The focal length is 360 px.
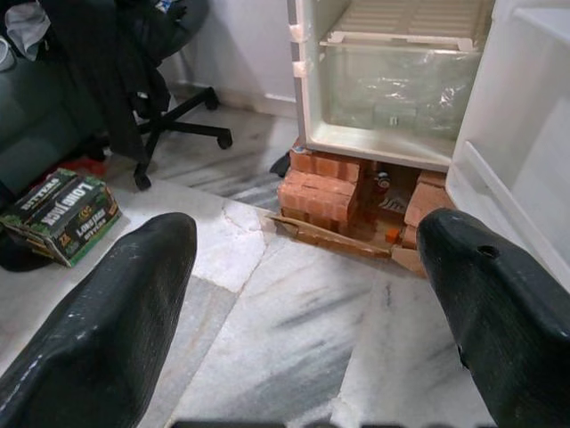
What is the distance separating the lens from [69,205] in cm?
100.1

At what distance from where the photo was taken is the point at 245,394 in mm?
761

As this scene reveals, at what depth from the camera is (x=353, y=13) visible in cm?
85.3

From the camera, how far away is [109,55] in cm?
87.7

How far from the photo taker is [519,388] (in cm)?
6.3

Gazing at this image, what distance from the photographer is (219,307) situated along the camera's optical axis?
904mm

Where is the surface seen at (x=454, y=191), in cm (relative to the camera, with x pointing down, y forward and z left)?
(-4.2, 67.4, -31.0)

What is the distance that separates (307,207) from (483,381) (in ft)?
2.946

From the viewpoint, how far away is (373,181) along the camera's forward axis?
108.4 centimetres

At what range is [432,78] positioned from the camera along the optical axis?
78.1 centimetres

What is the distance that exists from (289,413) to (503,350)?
0.762m

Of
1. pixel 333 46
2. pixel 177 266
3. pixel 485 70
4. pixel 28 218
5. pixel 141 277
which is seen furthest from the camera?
pixel 28 218

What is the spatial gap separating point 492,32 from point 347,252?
597 millimetres

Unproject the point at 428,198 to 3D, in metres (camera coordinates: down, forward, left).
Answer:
(-0.035, 0.829, -0.322)

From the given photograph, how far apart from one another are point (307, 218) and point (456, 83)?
0.479m

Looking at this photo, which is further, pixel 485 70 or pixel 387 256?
pixel 387 256

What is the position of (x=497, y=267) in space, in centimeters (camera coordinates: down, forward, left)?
(1.0, 6.8, -3.9)

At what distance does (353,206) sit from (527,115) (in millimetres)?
481

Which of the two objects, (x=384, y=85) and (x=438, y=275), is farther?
(x=384, y=85)

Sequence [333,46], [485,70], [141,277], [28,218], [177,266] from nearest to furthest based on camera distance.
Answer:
1. [141,277]
2. [177,266]
3. [485,70]
4. [333,46]
5. [28,218]

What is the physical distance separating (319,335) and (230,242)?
0.369 meters

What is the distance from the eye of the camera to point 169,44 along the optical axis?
0.974 m

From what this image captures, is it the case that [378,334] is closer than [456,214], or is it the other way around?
[456,214]
